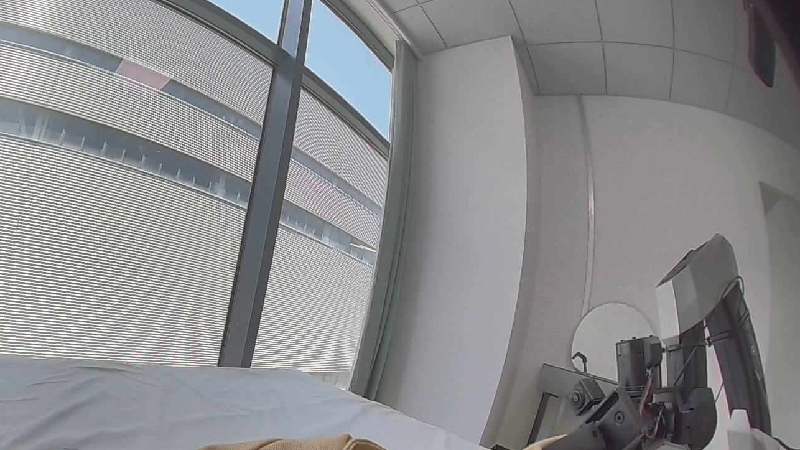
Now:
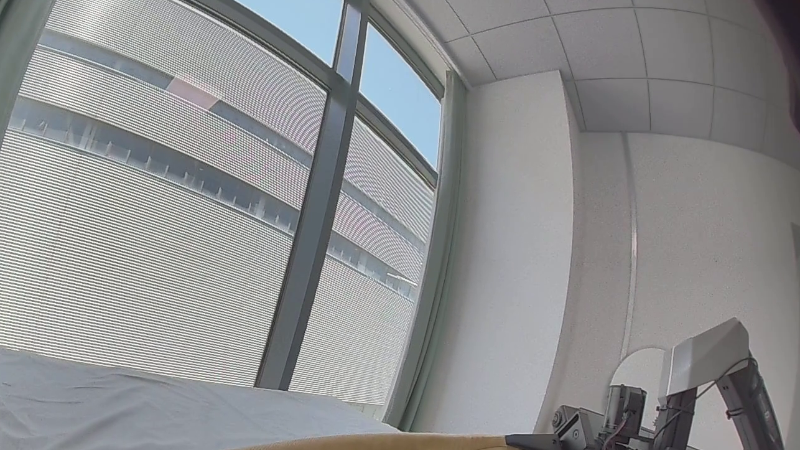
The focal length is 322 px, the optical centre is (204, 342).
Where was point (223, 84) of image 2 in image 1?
[173, 64]
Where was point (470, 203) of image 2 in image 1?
[427, 170]
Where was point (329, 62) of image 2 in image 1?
[273, 38]
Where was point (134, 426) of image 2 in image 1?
[90, 415]
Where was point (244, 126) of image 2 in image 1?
[191, 105]
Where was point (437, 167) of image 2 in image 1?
[389, 136]
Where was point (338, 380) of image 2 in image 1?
[301, 351]
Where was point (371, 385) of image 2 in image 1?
[334, 354]
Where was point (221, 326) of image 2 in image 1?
[180, 307]
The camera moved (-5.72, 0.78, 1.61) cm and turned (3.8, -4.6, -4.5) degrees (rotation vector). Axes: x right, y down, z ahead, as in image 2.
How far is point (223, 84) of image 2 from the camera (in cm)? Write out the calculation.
Match in image 1: (173, 64)
Lens distortion: too large to triangulate
Depth: about 117.0 cm
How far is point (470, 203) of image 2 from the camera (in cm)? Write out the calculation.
Match in image 1: (427, 170)
Lens distortion: too large to triangulate
Depth: about 167.9 cm
